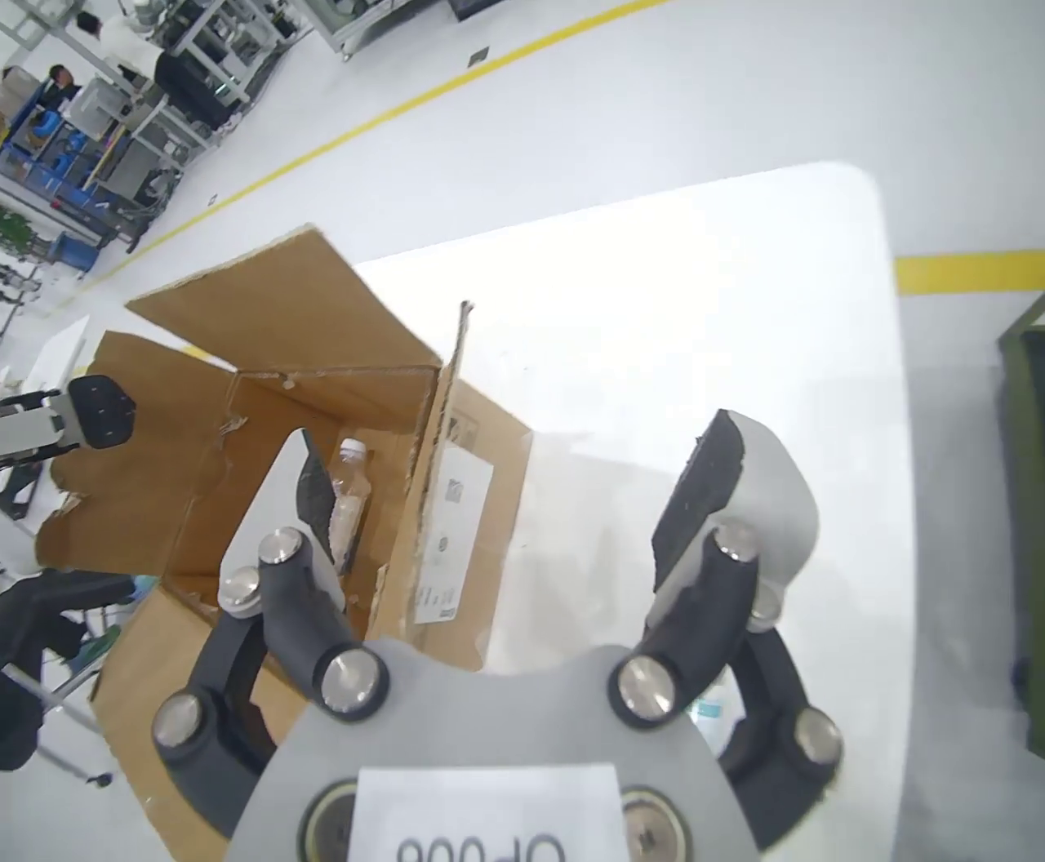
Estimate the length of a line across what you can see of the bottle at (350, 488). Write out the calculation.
True size ≈ 14.7 cm
Endpoints: (349, 564), (351, 438)
Size in the image = √((351 − 349)² + (564 − 438)²) = 126 px
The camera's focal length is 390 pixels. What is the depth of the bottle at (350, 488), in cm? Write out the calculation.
Depth = focal length × true size ÷ size in the image = 390 × 14.7 ÷ 126 = 45.5 cm
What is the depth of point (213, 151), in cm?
382.1
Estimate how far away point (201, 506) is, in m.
0.418
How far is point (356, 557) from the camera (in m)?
0.457
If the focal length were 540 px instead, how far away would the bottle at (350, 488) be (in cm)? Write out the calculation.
Depth = focal length × true size ÷ size in the image = 540 × 14.7 ÷ 126 = 63.0 cm
